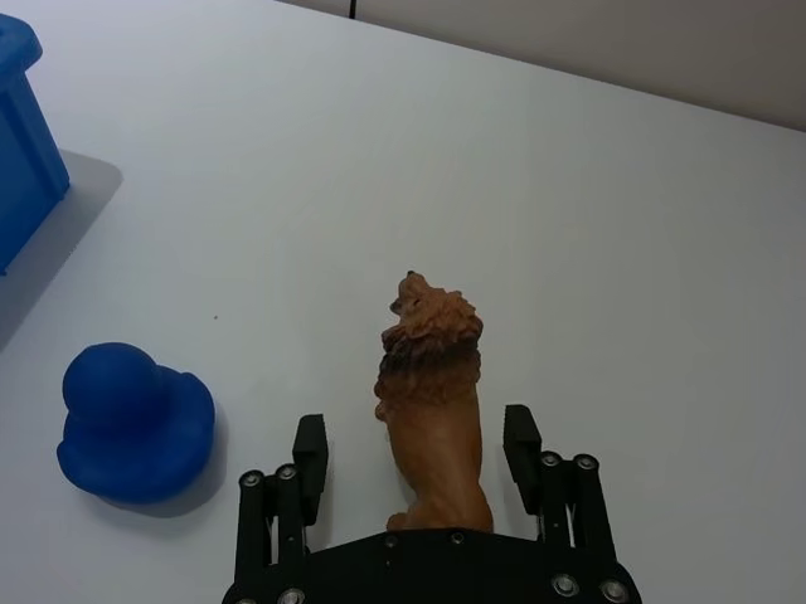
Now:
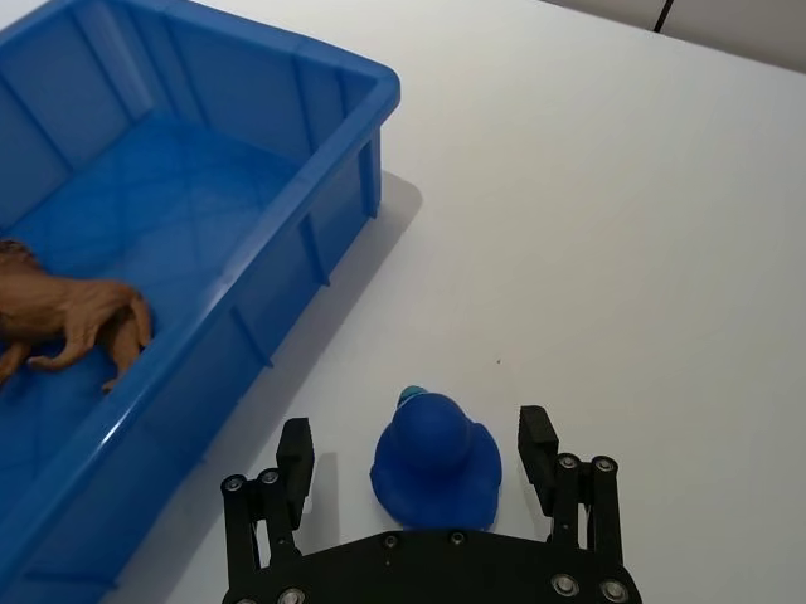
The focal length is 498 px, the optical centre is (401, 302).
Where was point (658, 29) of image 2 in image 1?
[353, 16]
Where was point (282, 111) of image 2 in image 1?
out of view
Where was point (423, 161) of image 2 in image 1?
[121, 141]
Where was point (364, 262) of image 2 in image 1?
[54, 247]
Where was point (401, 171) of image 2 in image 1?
[93, 152]
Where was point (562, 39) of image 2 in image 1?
[263, 25]
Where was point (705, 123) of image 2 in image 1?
[397, 90]
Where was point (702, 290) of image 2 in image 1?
[407, 223]
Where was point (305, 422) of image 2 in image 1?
on the gripper
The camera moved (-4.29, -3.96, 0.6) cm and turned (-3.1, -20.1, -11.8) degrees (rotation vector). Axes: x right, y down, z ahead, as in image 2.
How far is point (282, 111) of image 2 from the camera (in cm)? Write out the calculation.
In image 1: out of view, so can't triangulate
Estimated depth ~ 24.8 cm
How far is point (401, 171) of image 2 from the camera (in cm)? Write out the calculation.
In image 1: (93, 152)
Lens distortion: small
With the camera's turn undone = (93, 152) rotated by (3.1, 20.1, 11.8) degrees = (328, 106)
Disparity in x = 328 - 401 = -73 px
Pixels from centre = 328 - 401 = -73 px
Depth = (focal length * move right - pixels from centre * move ahead) / disparity = (498 * (-4.29) - (-73) * 0.6) / (-73) = (-2136.42 - (-43.8)) / (-73) = -2092.62 / (-73) = 28.7 cm
